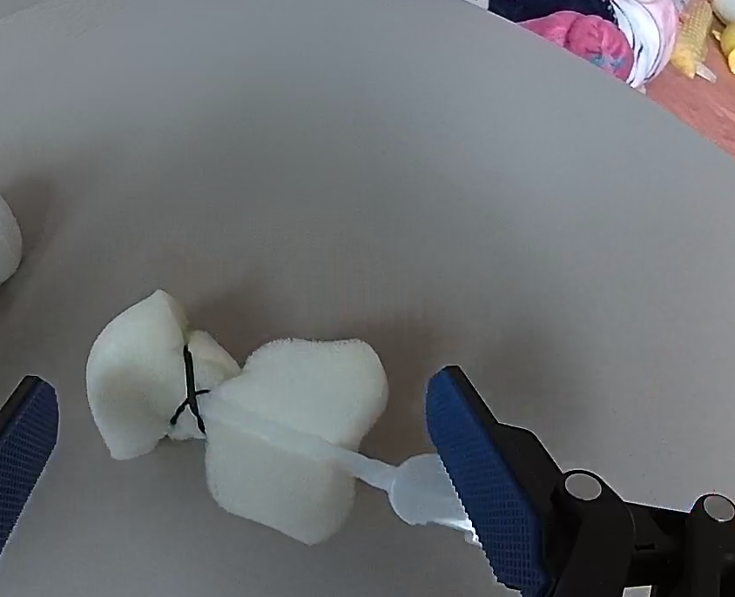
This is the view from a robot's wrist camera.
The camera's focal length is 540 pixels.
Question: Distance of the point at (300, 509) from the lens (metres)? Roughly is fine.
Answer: 0.12 m

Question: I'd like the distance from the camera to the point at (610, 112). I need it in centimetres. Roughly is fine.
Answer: 26 cm

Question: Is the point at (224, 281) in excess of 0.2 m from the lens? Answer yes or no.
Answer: No

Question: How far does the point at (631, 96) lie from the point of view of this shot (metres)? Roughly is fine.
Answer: 0.27 m

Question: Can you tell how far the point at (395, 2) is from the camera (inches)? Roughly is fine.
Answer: 12 in

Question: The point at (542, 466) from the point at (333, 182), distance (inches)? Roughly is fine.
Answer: 6 in

